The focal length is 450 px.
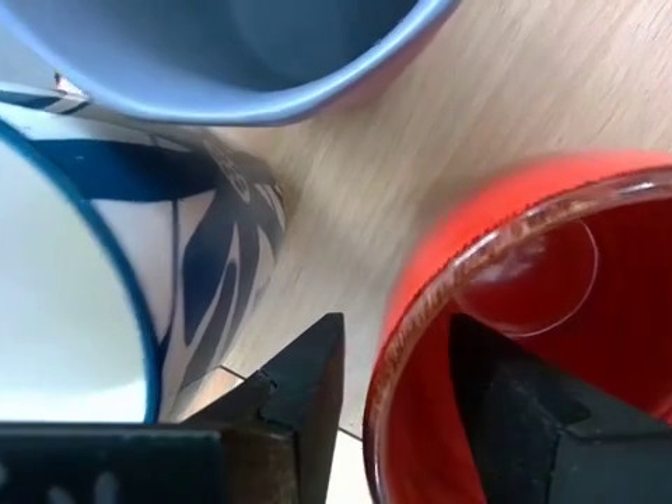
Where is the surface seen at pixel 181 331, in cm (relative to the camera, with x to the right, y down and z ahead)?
(-2.6, 1.3, 7.8)

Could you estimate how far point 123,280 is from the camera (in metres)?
0.069

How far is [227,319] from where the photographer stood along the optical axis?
0.326 feet

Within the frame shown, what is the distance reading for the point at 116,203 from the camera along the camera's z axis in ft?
0.235

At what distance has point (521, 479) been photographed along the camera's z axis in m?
0.069

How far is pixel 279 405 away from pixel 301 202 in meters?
0.114

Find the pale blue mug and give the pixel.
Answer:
[205,49]

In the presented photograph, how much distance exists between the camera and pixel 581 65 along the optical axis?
5.61 inches

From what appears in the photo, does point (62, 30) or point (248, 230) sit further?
point (248, 230)

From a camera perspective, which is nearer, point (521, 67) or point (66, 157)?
point (66, 157)

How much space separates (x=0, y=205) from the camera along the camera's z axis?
0.226 feet

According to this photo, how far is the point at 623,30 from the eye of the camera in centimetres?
13.8

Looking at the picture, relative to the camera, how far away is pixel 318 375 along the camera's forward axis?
0.238 feet

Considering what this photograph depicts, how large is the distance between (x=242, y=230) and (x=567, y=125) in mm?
113

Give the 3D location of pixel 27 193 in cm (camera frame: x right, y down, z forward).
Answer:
(-4.4, -0.8, 6.8)

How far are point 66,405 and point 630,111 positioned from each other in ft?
0.564

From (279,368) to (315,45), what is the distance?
118 mm

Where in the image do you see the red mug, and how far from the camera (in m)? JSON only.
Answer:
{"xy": [611, 308], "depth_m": 0.144}
